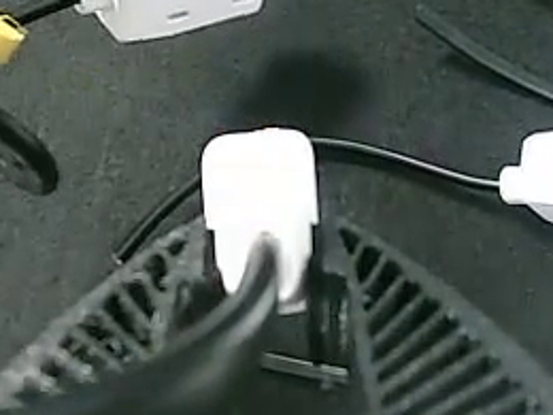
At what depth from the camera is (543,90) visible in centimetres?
27.8

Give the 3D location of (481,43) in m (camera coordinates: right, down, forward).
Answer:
(0.064, -0.051, 0.294)

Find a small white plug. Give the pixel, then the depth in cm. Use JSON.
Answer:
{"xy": [260, 186], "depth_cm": 13.6}

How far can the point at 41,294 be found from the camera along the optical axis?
11.85 inches

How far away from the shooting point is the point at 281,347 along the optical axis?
268mm

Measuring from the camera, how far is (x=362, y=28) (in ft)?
1.018

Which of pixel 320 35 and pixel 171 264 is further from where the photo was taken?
pixel 320 35

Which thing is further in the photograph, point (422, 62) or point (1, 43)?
point (422, 62)

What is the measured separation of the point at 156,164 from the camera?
310 mm

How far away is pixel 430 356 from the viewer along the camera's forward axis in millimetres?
107

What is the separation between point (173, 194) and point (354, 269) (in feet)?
0.595

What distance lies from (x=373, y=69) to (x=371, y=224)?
0.054 meters

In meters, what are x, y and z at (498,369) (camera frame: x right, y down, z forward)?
(0.024, 0.017, 0.104)

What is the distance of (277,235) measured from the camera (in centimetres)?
13.4

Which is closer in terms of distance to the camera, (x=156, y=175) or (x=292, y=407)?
(x=292, y=407)

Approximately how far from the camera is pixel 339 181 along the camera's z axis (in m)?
0.287

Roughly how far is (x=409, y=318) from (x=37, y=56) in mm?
264

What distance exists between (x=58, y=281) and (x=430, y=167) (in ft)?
0.387
